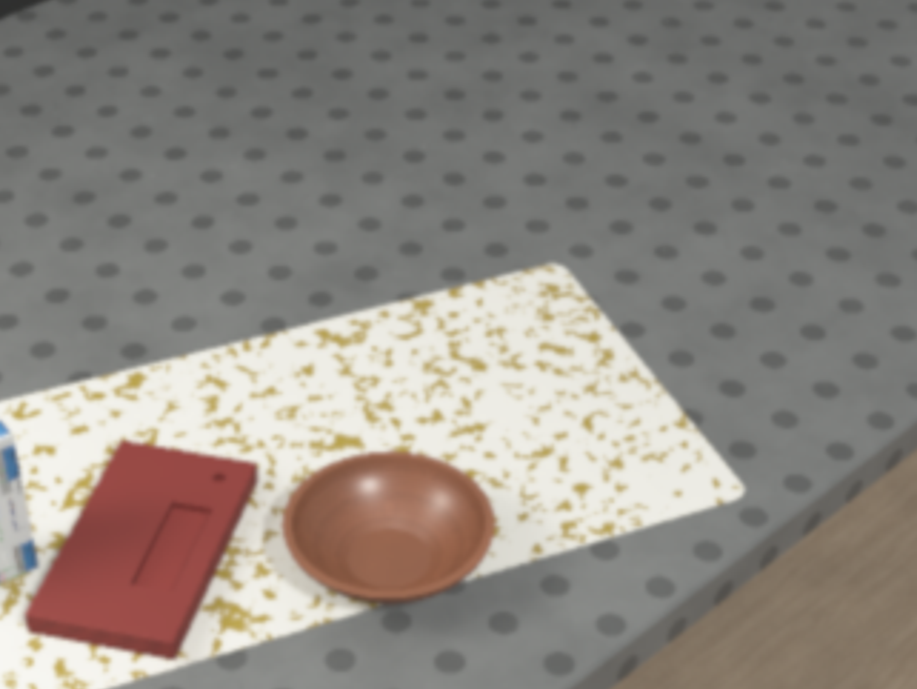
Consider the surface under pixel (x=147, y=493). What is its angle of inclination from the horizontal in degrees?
Roughly 0 degrees.
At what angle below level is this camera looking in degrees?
Roughly 38 degrees.
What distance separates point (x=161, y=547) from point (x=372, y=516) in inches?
Roughly 4 inches.
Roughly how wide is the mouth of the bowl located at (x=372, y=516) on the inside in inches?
Roughly 4 inches.
